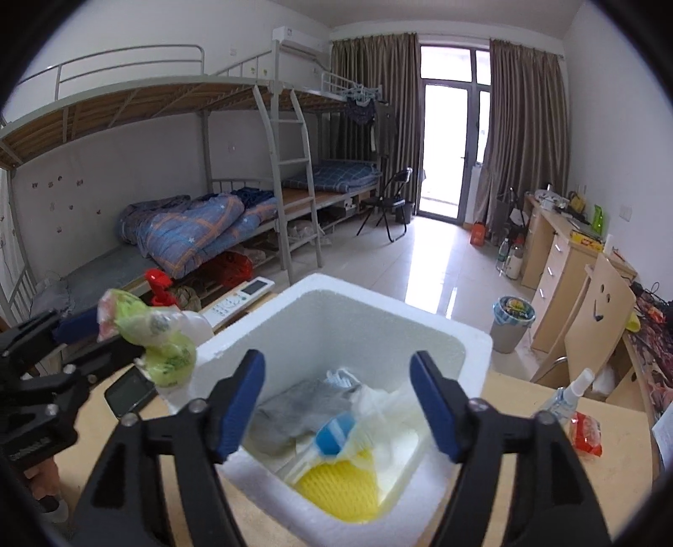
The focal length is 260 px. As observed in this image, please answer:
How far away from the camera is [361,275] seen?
2059 mm

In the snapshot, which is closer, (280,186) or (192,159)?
(280,186)

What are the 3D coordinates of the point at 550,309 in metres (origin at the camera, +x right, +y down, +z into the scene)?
(1.250, 0.132, 1.117)

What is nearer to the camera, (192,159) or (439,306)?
(439,306)

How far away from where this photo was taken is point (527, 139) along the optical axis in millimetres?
2058

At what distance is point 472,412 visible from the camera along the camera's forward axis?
0.222ft

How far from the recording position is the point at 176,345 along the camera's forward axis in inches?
4.29

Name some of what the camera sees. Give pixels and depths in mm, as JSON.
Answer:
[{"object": "foam box", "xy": [471, 335], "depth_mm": 172}, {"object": "grey sock", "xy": [294, 410], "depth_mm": 226}]

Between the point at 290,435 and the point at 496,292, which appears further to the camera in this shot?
the point at 496,292

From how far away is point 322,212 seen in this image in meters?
2.976

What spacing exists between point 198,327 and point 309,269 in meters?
1.903

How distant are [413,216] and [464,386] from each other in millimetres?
3625

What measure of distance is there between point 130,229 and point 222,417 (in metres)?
1.984

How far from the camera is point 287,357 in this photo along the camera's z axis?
226mm

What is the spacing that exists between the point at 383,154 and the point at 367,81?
1.163 m

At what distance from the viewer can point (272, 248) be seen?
2245mm

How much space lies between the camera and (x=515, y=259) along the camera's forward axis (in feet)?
6.478

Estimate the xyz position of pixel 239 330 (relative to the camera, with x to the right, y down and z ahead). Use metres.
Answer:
(-0.072, 0.032, 0.180)
